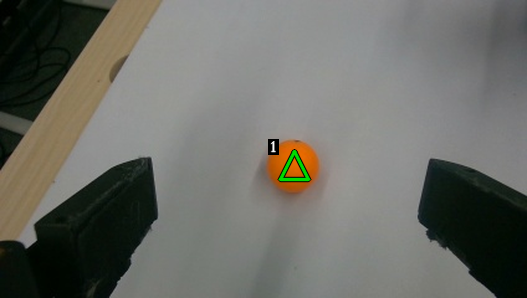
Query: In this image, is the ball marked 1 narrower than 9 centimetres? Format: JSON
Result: {"estimate": true}
